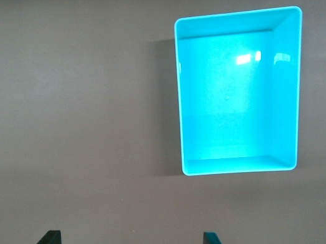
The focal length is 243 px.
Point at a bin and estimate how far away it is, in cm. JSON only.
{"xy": [240, 167], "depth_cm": 53.1}
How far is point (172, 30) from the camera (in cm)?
56.9
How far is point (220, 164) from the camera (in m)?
0.57
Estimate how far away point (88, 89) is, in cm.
60.8
